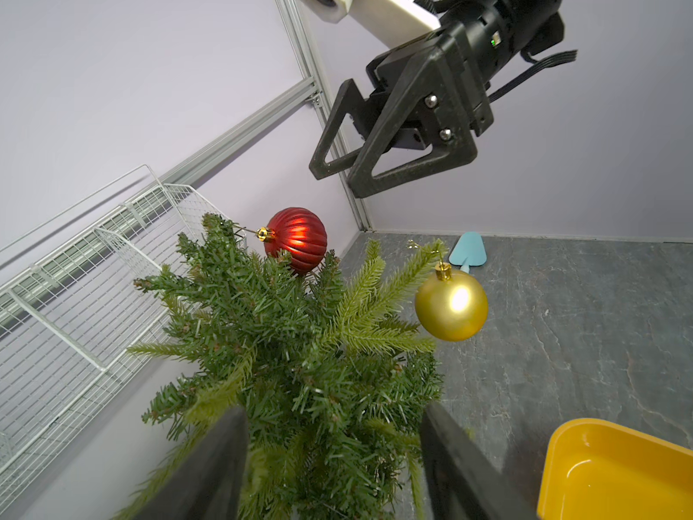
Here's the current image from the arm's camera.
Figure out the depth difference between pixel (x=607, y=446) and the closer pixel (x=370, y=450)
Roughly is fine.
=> Looks like 13 cm.
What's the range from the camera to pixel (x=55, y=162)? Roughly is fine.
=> Roughly 35 cm.
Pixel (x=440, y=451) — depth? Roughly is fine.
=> Looks like 7 cm.
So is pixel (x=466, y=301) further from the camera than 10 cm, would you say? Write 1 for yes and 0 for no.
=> 1
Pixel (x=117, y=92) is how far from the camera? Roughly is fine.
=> It's roughly 39 cm from the lens.
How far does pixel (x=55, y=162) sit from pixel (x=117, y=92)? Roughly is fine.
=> approx 12 cm
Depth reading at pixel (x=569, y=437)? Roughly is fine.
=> I'd estimate 34 cm.
